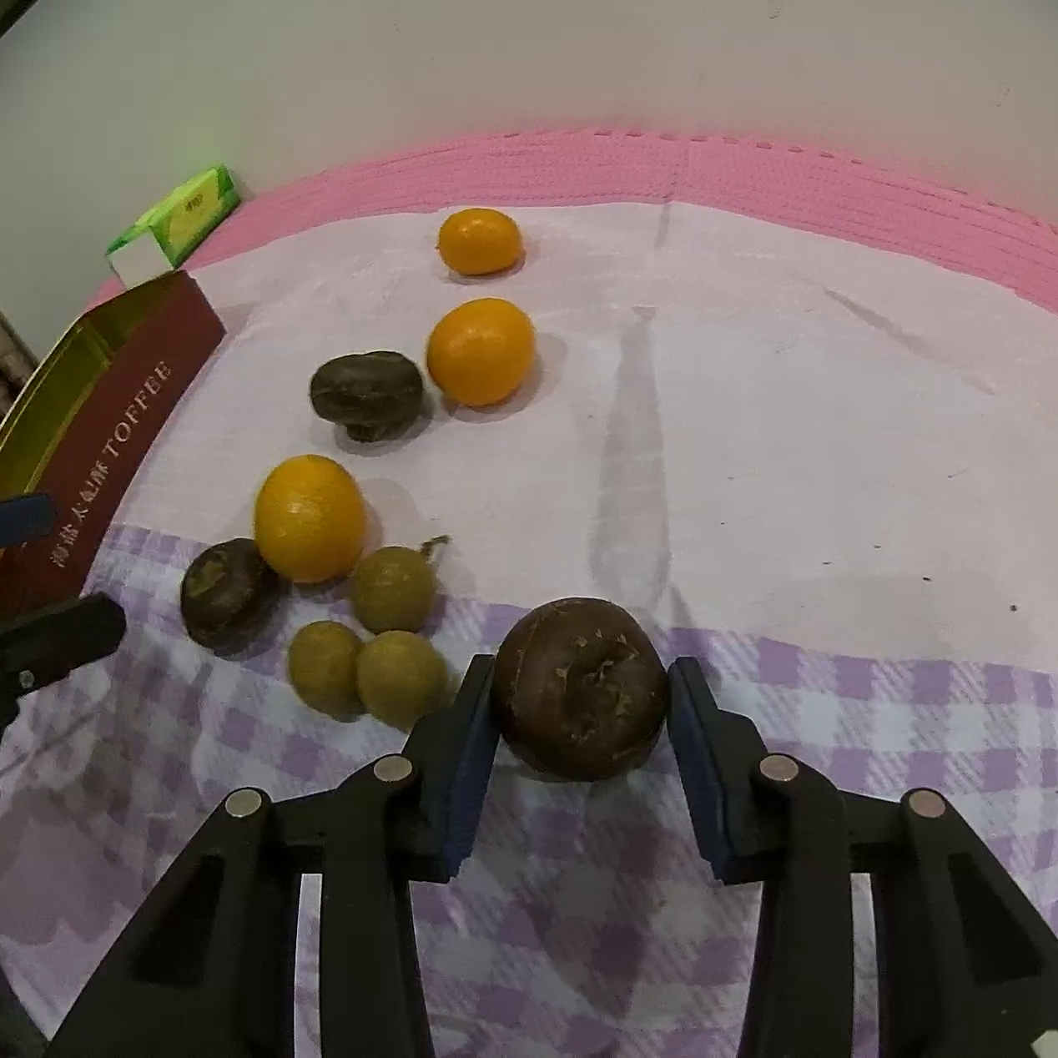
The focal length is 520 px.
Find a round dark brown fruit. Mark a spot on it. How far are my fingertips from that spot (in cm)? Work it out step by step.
Where the fingertips would meet: at (587, 682), depth ≈ 12.9 cm
Round dark brown fruit: at (580, 675), depth ≈ 10.2 cm
Forward = object depth - fingertip depth = 10.2 - 12.9 = -2.7 cm
Right of the fingertips ≈ -0.2 cm
Down from the fingertips ≈ -0.9 cm
Total distance = √(forward² + right² + down²) = √((-2.7)² + (-0.2)² + (-0.9)²) = 2.9 cm
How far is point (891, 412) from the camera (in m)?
0.17
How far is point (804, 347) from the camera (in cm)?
18.3
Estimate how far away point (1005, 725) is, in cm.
10.9
